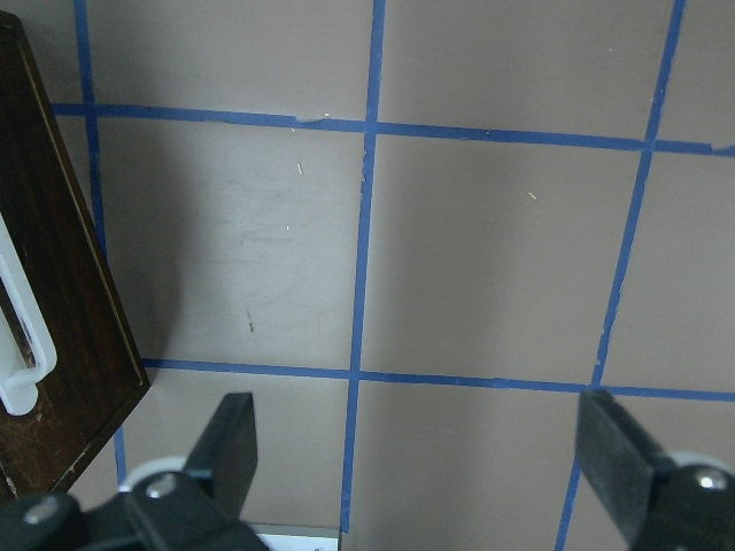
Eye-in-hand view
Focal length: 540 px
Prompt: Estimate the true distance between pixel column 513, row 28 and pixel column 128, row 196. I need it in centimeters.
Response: Roughly 35.6 centimeters

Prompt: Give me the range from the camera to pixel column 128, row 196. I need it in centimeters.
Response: Roughly 47.5 centimeters

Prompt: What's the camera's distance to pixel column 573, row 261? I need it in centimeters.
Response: Roughly 49.1 centimeters

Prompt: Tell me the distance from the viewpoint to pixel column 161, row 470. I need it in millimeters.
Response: Roughly 567 millimeters

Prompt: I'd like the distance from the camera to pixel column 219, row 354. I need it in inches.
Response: Roughly 20.6 inches

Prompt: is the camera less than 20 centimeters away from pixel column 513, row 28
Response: No

